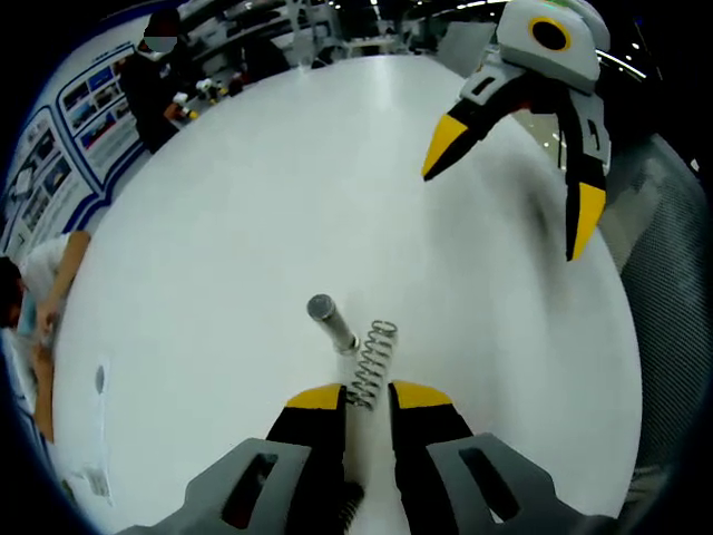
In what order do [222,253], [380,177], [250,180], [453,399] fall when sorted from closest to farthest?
[453,399] < [222,253] < [380,177] < [250,180]

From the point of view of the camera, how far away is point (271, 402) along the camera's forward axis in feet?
0.42

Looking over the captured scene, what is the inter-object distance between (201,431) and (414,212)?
25.0 centimetres

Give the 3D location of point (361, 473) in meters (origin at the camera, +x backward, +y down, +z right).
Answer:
(-0.099, 0.114, -0.001)

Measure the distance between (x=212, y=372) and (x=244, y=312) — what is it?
0.06 m

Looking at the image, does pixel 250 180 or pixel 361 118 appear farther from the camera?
pixel 361 118

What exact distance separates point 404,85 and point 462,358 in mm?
594

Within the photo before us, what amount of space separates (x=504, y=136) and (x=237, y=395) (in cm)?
43.6

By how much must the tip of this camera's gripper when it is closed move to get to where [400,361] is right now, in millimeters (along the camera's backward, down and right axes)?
(-18, -5, 19)

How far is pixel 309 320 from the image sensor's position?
0.15 meters

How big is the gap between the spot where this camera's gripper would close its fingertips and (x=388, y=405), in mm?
22

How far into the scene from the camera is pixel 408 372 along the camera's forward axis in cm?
12.9

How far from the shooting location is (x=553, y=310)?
0.13 m

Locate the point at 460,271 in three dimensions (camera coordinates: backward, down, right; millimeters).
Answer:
(-160, -1, 71)

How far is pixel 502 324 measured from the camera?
0.443ft

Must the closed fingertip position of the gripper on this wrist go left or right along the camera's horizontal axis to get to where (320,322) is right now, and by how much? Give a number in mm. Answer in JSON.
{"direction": "left", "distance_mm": 21}

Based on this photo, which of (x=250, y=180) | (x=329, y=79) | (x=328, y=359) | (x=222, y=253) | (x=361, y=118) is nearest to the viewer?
(x=328, y=359)

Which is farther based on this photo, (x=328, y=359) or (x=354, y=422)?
(x=328, y=359)

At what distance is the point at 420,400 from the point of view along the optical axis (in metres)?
0.08

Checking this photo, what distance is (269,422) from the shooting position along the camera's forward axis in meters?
0.12

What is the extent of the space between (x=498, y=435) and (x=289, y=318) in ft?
0.52

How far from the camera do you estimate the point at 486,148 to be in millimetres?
245

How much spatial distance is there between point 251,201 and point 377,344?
20.9 cm

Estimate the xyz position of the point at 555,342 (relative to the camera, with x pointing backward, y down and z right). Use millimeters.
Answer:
(-120, 49, 136)

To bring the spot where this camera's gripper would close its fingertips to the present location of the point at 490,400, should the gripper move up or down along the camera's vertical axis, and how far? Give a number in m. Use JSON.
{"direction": "down", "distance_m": 0.018}

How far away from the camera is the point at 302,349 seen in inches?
5.70
